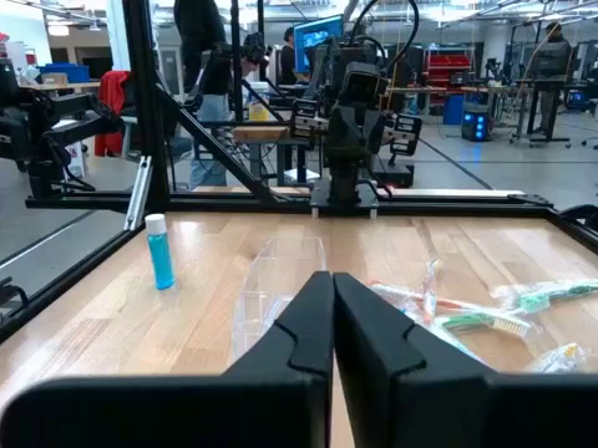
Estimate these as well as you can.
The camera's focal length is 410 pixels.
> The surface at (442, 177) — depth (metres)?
4.18
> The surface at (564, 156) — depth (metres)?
5.08
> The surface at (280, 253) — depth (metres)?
0.60
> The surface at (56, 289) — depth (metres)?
0.50
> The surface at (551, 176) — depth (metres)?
4.22
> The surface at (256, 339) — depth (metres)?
0.40
